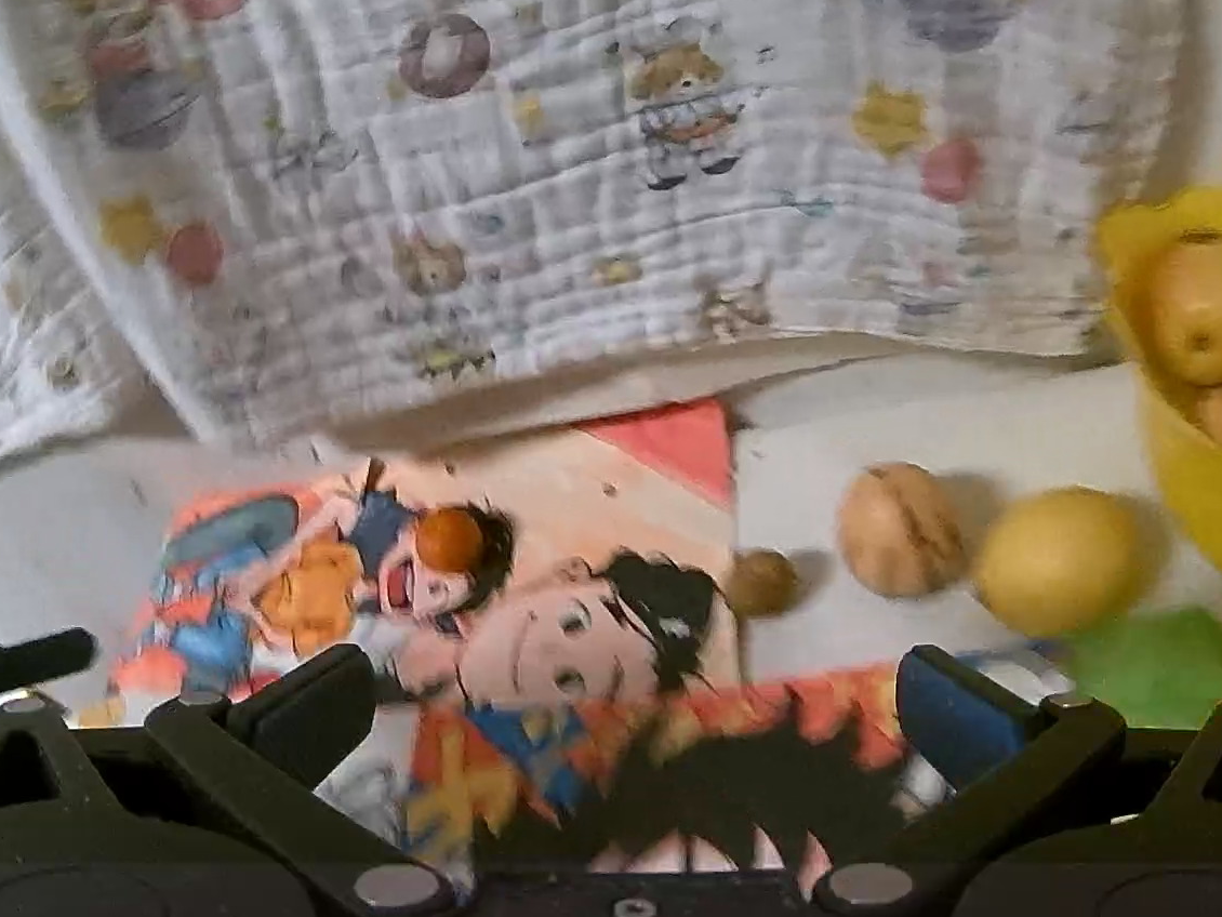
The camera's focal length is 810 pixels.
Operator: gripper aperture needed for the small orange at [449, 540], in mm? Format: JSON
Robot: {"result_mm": 34}
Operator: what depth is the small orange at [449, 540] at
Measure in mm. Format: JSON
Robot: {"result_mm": 384}
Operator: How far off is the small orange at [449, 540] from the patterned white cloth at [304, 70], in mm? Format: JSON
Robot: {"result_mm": 225}
